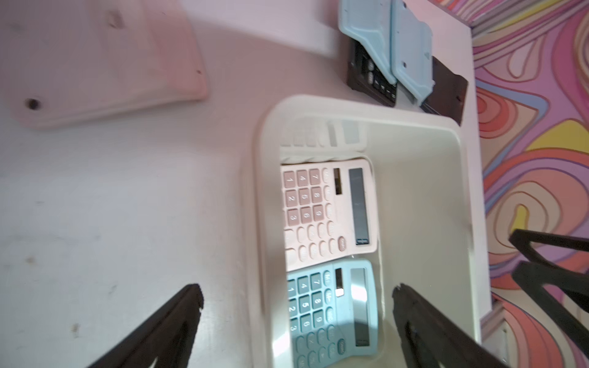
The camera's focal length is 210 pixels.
Estimate the real-world distance between the spot at (152, 82) and the spot at (123, 119). Use centimeters. Just the number. -> 4.7
Depth order question: does the spot at (535, 51) come after the spot at (152, 82) going away from the camera? -> yep
Find the depth of the spot at (125, 212). Use centimeters. Just the number. -> 18.8
